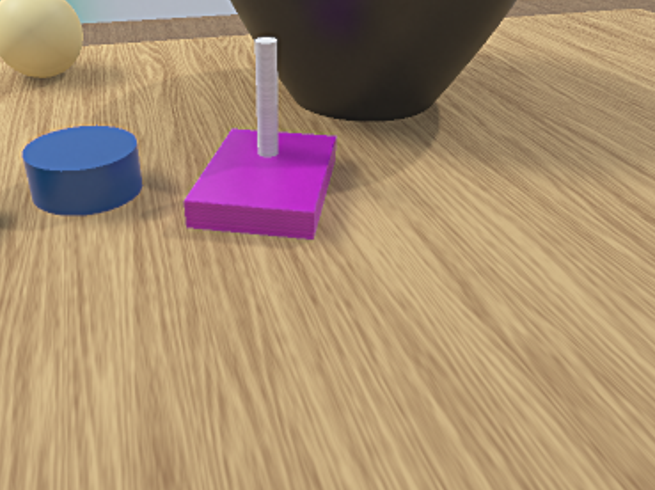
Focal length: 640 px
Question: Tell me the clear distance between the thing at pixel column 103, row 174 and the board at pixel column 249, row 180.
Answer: 3.6 centimetres

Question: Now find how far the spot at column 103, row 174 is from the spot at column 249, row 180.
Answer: 7.1 centimetres

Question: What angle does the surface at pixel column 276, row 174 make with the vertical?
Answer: 90°

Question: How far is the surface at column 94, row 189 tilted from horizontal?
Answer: 90°

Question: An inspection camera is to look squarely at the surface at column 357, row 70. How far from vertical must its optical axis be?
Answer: 59°

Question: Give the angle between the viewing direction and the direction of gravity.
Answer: 57°

